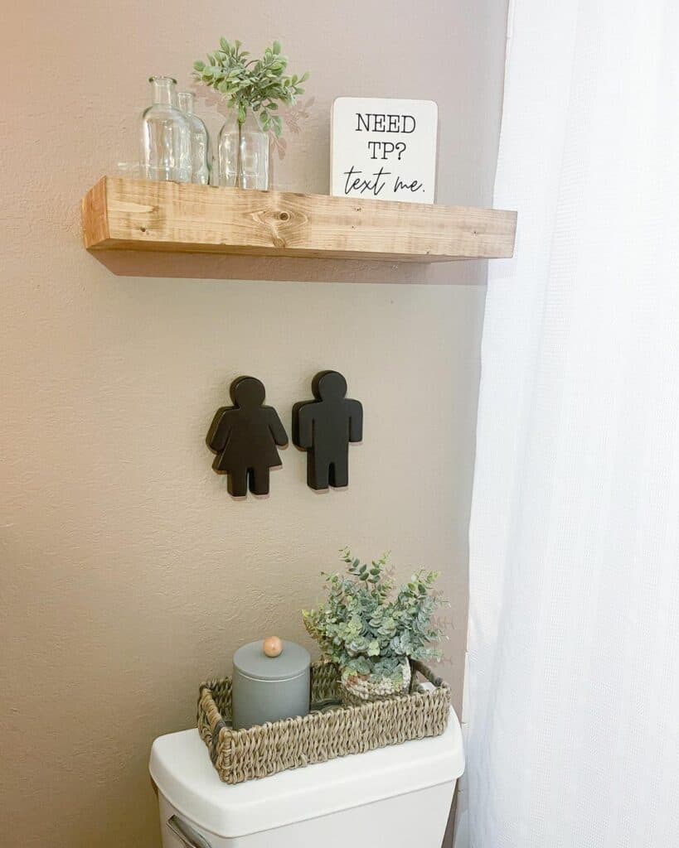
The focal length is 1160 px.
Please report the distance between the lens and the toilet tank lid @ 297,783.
1.60 m
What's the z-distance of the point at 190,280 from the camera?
1.66 m
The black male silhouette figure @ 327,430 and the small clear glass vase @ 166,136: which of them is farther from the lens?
The black male silhouette figure
